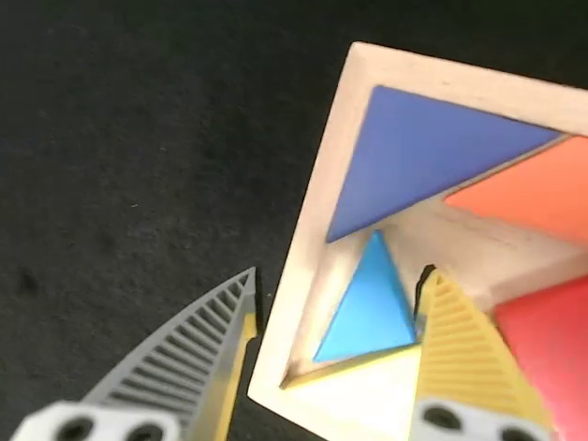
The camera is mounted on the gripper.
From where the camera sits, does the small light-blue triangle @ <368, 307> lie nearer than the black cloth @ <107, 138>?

Yes

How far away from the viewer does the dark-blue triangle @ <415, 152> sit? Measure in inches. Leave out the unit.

4.7

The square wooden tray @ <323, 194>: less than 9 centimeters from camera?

No

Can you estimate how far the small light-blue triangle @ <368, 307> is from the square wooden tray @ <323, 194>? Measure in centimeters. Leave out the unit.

3.7

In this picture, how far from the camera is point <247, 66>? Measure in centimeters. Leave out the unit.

13.5

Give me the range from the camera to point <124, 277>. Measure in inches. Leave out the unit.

6.5

